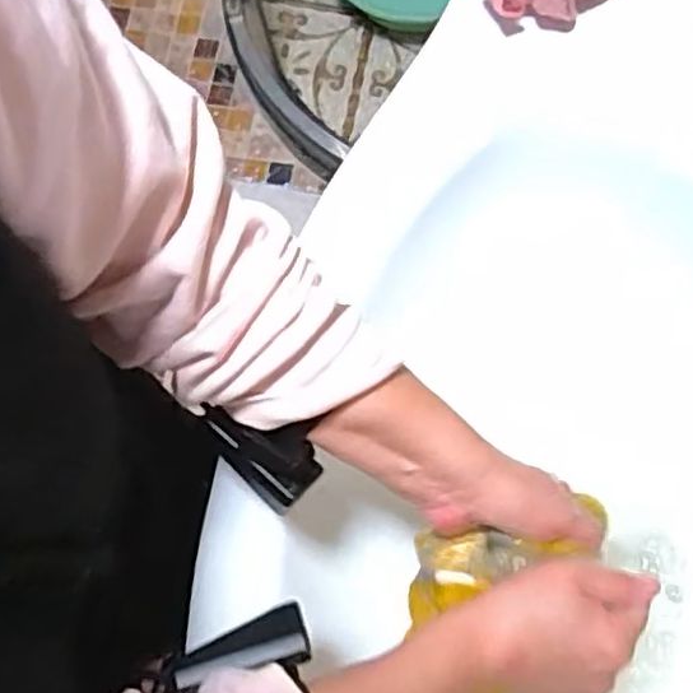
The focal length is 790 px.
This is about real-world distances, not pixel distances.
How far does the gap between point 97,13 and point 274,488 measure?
0.797 feet

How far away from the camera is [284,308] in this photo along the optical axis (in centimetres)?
38.5

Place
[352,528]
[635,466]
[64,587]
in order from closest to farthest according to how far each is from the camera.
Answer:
[64,587]
[352,528]
[635,466]

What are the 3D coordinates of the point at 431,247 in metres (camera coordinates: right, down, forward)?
(0.064, -0.074, 0.585)

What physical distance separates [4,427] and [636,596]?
33.3cm

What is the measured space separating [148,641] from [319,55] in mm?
1414

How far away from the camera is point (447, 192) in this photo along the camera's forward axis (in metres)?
0.582

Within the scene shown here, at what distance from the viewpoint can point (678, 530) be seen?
0.596 m

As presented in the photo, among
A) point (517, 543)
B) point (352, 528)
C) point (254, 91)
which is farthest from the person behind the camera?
point (254, 91)

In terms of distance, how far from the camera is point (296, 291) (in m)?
0.388

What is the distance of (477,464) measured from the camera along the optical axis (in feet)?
1.388

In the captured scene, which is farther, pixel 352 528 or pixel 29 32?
pixel 352 528

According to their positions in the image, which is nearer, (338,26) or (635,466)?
(635,466)

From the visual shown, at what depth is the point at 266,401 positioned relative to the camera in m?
0.394

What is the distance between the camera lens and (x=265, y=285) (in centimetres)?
38.1

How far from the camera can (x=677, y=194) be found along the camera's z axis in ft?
1.828

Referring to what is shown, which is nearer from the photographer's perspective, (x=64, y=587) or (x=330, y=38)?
(x=64, y=587)

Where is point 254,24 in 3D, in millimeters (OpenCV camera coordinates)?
(-178, -629, 1563)

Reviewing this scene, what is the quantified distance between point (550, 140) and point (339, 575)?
13.63 inches

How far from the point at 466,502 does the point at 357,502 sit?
0.452ft

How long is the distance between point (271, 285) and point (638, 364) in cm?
33.5

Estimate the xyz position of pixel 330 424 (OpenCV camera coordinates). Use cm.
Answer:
(-0.8, 4.1, 41.1)

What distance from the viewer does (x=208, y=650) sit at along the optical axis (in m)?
0.408
